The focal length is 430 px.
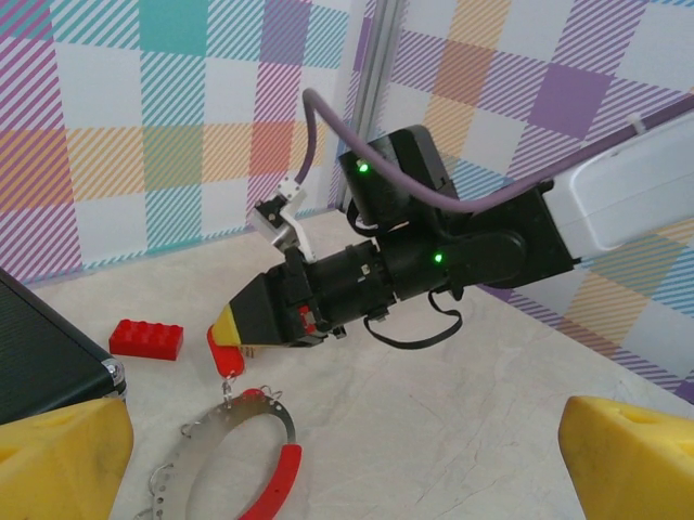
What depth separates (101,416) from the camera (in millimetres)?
84

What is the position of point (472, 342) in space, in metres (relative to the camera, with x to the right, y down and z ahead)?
(0.172, 0.107, 0.557)

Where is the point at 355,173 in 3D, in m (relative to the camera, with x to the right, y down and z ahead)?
(0.010, -0.063, 0.306)

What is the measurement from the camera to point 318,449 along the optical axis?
37.5 cm

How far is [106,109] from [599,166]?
19.94 inches

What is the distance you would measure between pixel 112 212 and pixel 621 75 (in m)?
0.70

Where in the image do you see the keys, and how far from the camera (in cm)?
(226, 349), 35.5 cm

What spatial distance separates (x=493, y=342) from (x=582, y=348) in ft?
0.47

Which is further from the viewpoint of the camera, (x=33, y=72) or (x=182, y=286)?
(x=182, y=286)

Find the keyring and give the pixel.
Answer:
(233, 433)

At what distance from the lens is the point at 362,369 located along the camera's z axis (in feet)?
1.55

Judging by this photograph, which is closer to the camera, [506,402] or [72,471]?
[72,471]

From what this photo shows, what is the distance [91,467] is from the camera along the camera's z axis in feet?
0.27

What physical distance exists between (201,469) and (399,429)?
0.603 feet

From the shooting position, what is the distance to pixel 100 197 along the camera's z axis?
53.2cm

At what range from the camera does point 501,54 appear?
66.0cm

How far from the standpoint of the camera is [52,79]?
1.449 ft

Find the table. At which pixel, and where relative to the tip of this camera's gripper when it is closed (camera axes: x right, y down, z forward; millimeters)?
(455, 412), offset (120, 123, 353)

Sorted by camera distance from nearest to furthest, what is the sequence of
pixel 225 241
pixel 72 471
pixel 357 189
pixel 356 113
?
pixel 72 471, pixel 357 189, pixel 225 241, pixel 356 113

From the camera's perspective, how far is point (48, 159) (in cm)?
47.1
